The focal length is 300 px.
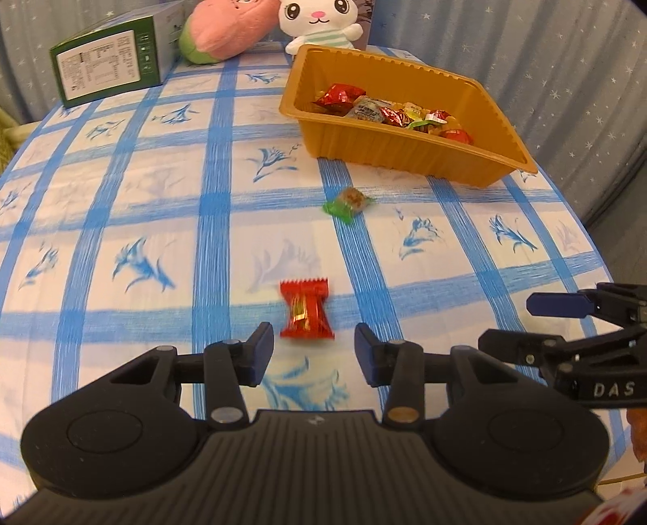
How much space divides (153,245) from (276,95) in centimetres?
27.4

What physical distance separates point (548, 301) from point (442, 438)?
19.8cm

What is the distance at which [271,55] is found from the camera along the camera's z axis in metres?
0.49

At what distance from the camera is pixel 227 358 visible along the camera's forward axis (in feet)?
0.28

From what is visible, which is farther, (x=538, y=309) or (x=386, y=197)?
(x=386, y=197)

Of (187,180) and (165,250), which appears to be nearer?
(165,250)

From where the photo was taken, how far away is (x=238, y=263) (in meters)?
0.22

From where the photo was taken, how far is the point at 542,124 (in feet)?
2.37

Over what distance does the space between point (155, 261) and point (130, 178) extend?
0.384 feet

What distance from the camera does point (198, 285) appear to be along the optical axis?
20.9 cm

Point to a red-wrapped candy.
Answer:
[305,311]

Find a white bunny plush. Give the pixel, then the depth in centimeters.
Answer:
(319, 24), 35.2 centimeters

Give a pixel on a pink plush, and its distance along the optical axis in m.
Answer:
(222, 32), 0.367 m

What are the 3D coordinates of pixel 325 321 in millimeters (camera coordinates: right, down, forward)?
(6, 42, 188)

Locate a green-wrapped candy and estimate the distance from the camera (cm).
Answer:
(348, 202), 25.0 cm

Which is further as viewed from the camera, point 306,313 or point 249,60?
point 249,60

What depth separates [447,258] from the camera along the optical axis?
247 millimetres

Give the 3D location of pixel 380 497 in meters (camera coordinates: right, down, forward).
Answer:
(0.011, 0.041, 0.038)

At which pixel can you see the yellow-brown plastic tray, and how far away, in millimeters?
(404,161), 288 millimeters

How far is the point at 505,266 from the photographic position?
0.25 m

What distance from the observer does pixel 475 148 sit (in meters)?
0.24

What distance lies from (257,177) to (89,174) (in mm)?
201
